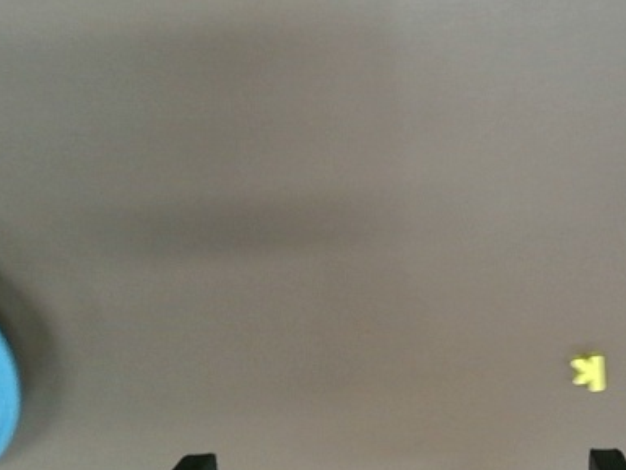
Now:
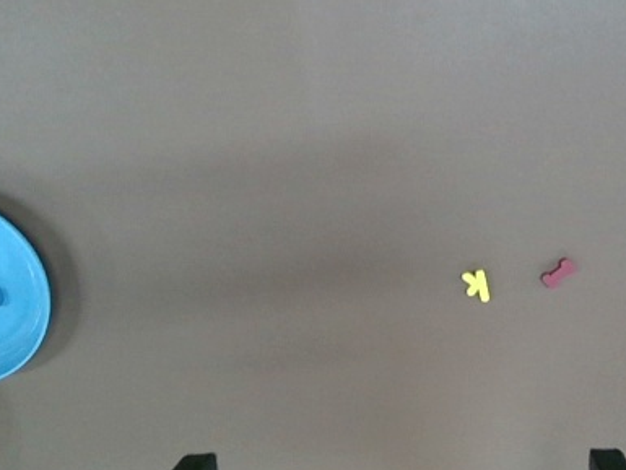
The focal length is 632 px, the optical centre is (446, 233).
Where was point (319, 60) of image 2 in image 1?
[422, 80]
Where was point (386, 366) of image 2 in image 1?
[462, 462]
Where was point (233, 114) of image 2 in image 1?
[292, 147]
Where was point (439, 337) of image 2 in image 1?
[533, 430]
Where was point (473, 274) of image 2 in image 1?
[587, 359]
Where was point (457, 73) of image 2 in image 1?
[607, 110]
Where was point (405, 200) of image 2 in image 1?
[515, 269]
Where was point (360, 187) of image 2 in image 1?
[457, 251]
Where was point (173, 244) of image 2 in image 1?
[195, 315]
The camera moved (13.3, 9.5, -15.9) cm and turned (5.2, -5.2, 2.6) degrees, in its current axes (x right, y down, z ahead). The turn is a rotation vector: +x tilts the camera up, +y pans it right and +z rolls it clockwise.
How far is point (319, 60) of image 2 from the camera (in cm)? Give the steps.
In image 1: (422, 80)
Lens distortion: small
Without the rotation = (422, 80) rotated by (-5.2, 5.2, -2.6) degrees = (474, 139)
Disparity in x = 474 - 319 = 155 px
Pixels from centre = 474 - 446 = 28 px
Depth = (focal length * move right - pixels from centre * move ahead) / disparity = (632 * 13.3 - 28 * (-15.9)) / 155 = (8405.6 - (-445.2)) / 155 = 8850.8 / 155 = 57.1 cm
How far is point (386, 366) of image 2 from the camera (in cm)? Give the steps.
In image 1: (462, 462)
Lens distortion: small
Without the rotation = (462, 462) rotated by (-5.2, 5.2, -2.6) degrees = (534, 529)
Disparity in y = 529 - 366 = 163 px
Pixels from centre = 529 - 233 = 296 px
Depth = (focal length * move down - pixels from centre * move ahead) / disparity = (632 * 9.5 - 296 * (-15.9)) / 163 = (6004 - (-4706.4)) / 163 = 10710.4 / 163 = 65.7 cm
